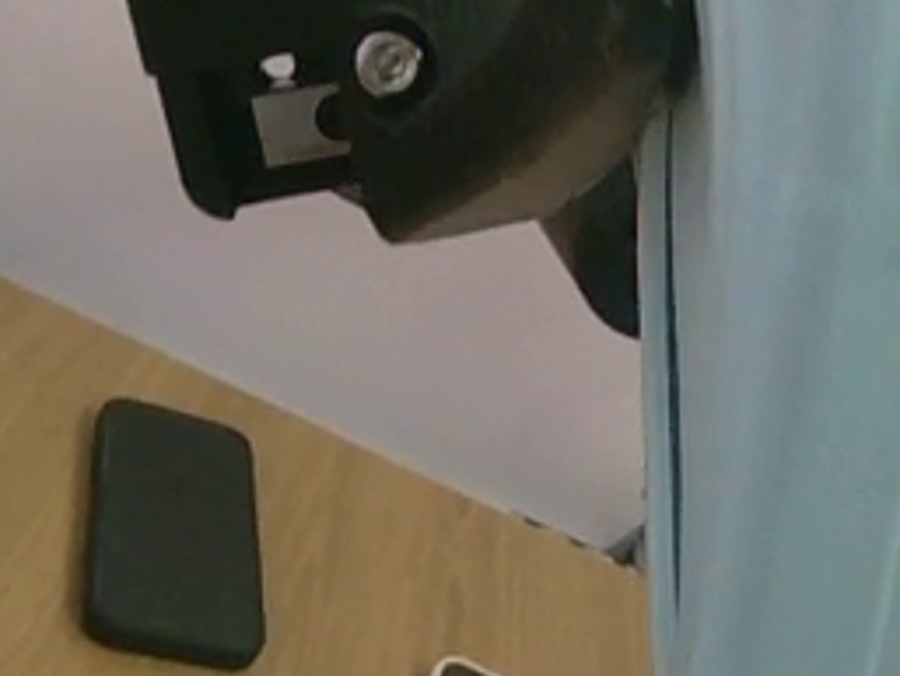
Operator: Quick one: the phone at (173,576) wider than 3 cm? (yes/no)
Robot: Yes.
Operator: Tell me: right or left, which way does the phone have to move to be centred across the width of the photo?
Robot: Right.
